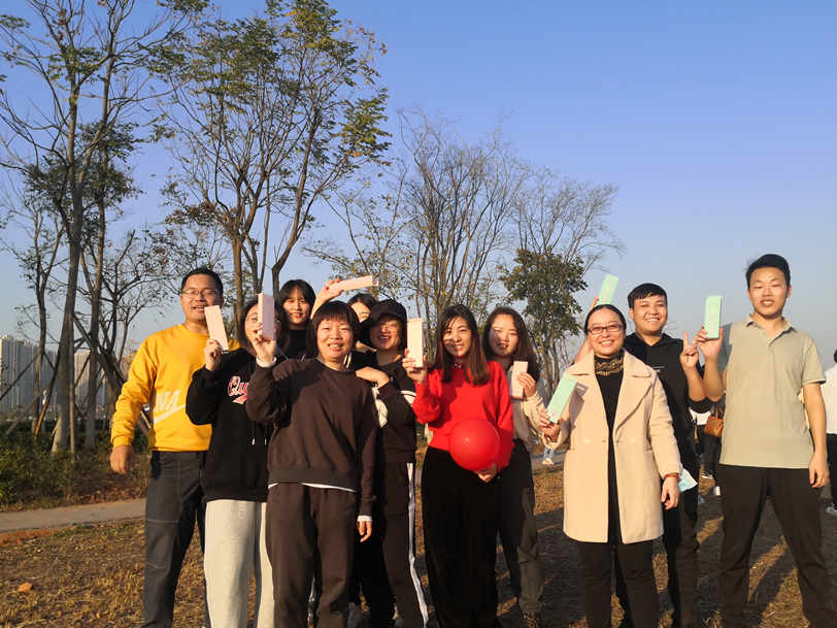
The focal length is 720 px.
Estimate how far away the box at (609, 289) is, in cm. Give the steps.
Opposite edges: (612, 274), (602, 304)
Actual size ~ 15.1 cm
Size in the image = sqrt((612 - 602)**2 + (304 - 274)**2) = 32 px
Depth = focal length * actual size / size in the image = 720 * 15.1 / 32 = 339.8 cm
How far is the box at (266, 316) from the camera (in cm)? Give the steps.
Opposite edges: (266, 293), (268, 339)
Actual size ~ 18.3 cm
Size in the image = sqrt((268 - 266)**2 + (339 - 293)**2) = 46 px
Depth = focal length * actual size / size in the image = 720 * 18.3 / 46 = 286.4 cm
